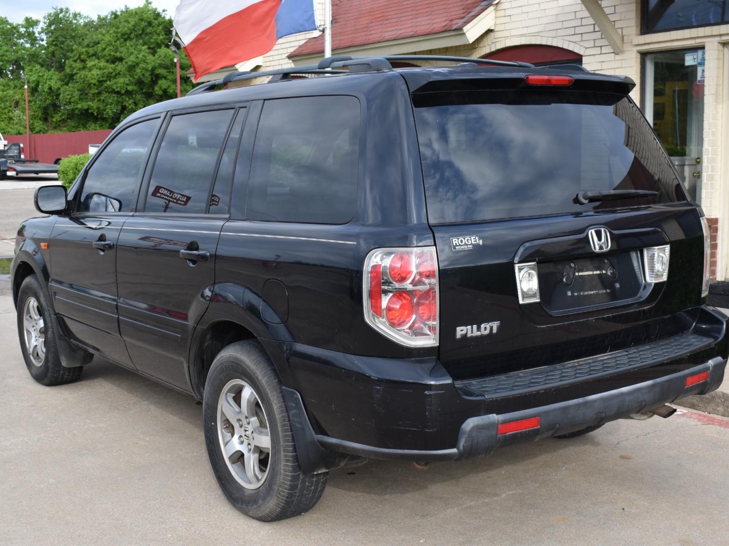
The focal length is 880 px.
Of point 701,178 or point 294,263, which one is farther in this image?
point 701,178

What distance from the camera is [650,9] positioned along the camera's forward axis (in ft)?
29.9

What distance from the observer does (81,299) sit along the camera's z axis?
549cm

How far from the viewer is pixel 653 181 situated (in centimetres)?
409

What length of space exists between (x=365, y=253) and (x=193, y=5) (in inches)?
329

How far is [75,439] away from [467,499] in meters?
2.42

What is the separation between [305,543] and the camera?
12.6 ft

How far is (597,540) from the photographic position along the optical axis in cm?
381

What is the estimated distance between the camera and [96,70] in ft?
219

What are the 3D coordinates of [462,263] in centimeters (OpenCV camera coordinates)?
(37, -4, 332)

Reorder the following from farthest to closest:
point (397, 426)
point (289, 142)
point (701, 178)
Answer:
1. point (701, 178)
2. point (289, 142)
3. point (397, 426)

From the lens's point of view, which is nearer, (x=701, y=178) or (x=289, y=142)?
(x=289, y=142)

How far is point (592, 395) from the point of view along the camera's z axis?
3557 mm

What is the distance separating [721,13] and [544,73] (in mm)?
5660

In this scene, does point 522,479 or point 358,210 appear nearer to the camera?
point 358,210

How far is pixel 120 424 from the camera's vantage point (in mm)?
5533

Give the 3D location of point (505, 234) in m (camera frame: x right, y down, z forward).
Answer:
(0.55, -0.15, 3.44)

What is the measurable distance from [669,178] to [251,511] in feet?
8.19

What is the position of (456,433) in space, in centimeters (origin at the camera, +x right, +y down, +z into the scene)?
(34, 59, 326)

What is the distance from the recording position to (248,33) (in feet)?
33.9

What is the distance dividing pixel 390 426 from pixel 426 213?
82 cm

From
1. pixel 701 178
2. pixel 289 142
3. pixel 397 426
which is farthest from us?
pixel 701 178

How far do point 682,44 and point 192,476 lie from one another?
264 inches
